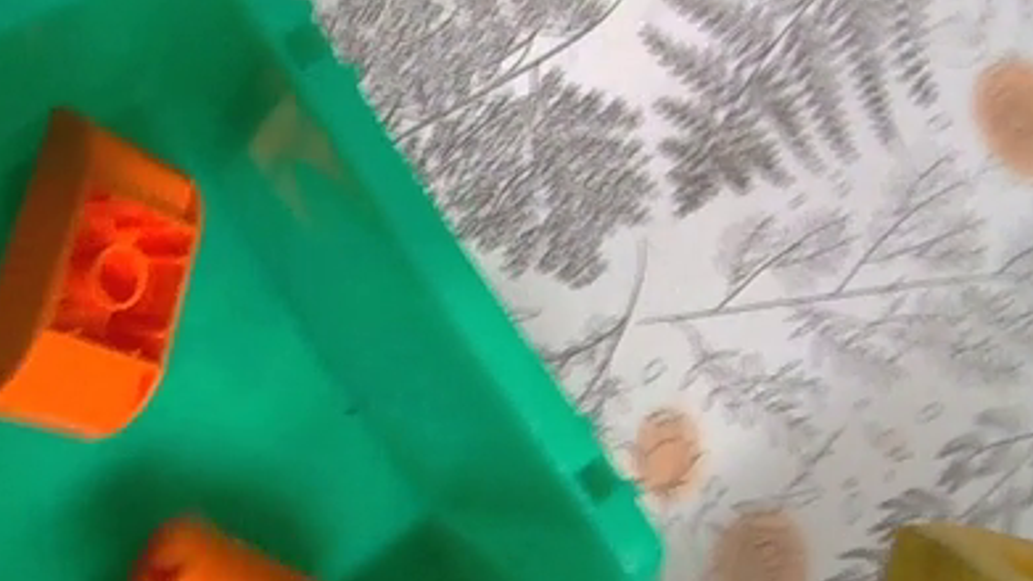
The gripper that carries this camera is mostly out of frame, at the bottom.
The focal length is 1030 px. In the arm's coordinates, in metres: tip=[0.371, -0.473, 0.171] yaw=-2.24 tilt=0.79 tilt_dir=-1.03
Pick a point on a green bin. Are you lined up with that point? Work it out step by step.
Green bin: at (408, 334)
Going straight down, the gripper lands at: (212, 540)
Error right in the image ≈ 0.030 m
Error up in the image ≈ 0.036 m
Image right, in the arm's axes = (cos(yaw), sin(yaw)) = (cos(-2.24), sin(-2.24)) = (-0.620, -0.784)
Image up, in the arm's axes = (-sin(yaw), cos(yaw)) = (0.784, -0.620)
Move = error right · image right + error up · image up = 0.030 · (-0.620, -0.784) + 0.036 · (0.784, -0.620) = (0.010, -0.046) m
New position = tip + move = (0.371, -0.473) + (0.010, -0.046) = (0.381, -0.519) m
Length of the move = √(0.010² + (-0.046)²) = 0.047 m
Lined up (within 0.02 m)? 0.047 ≥ 0.02, so no
